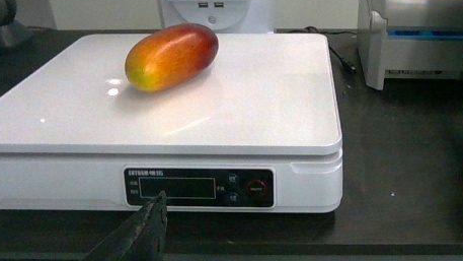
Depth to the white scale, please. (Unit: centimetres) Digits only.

36.1

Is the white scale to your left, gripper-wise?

Yep

